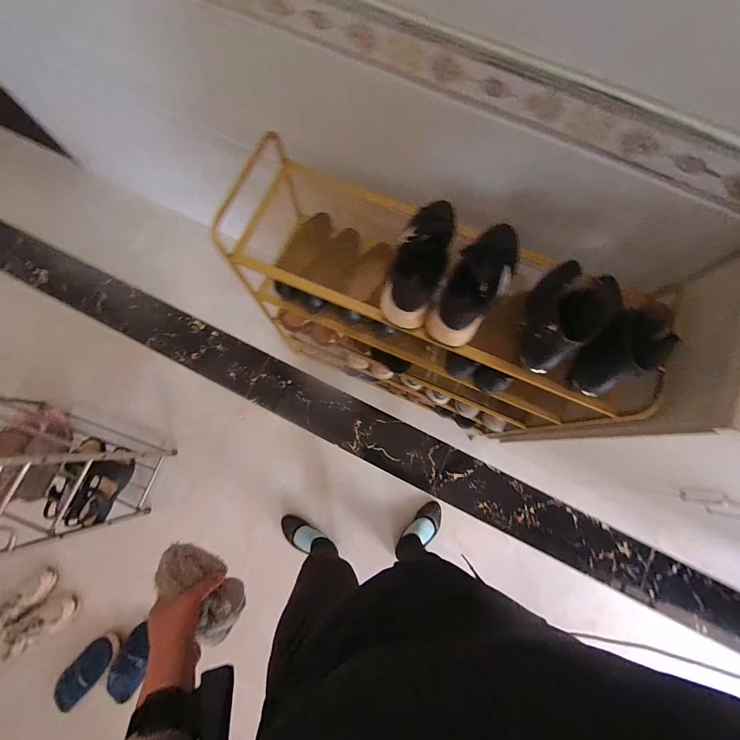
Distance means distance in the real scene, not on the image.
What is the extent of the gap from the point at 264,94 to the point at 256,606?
137.8cm

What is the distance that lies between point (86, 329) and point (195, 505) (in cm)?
75.3

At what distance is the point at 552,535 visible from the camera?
1168mm

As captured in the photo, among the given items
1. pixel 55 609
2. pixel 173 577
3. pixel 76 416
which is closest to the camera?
pixel 173 577

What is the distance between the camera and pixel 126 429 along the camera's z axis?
1.187 m

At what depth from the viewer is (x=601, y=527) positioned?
1141mm

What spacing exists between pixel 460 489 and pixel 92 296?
1.560 metres

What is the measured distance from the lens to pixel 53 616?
1023 mm

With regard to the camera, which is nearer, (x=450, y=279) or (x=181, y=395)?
(x=450, y=279)

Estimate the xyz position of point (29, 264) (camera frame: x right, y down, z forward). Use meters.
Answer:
(-1.331, -0.413, 1.325)

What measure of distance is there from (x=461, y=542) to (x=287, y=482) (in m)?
0.625

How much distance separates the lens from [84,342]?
122.9 cm

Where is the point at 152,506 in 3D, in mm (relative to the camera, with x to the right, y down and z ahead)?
(-731, 457, 1138)

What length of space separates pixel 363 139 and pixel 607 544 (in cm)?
143.1

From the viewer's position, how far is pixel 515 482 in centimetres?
118.8

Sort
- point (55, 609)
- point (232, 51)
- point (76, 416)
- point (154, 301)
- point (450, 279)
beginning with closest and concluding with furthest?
1. point (450, 279)
2. point (232, 51)
3. point (55, 609)
4. point (76, 416)
5. point (154, 301)

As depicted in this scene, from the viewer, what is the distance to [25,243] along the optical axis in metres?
1.299

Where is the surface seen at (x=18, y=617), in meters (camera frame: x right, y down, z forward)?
(-1.021, 0.718, 0.984)

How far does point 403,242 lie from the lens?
0.567m

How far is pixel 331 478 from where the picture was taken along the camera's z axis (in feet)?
3.954

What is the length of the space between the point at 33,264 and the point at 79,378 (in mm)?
532

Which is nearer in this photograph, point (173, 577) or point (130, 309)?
point (173, 577)

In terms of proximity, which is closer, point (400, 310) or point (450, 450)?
point (400, 310)
